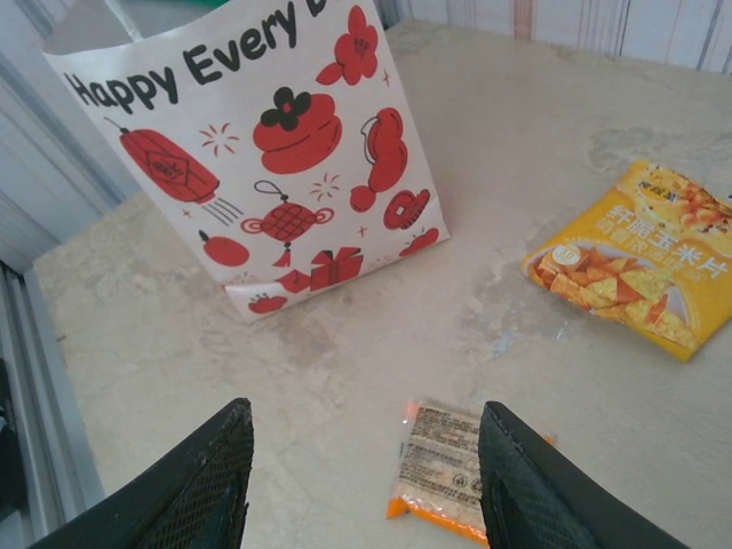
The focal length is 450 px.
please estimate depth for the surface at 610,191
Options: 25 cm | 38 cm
38 cm
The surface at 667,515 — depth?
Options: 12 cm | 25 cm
25 cm
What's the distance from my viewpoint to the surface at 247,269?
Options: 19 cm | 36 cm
36 cm
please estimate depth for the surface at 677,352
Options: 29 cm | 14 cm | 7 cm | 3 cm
29 cm
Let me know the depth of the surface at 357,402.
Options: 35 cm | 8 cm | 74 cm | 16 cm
35 cm
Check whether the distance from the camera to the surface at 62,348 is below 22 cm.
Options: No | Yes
No
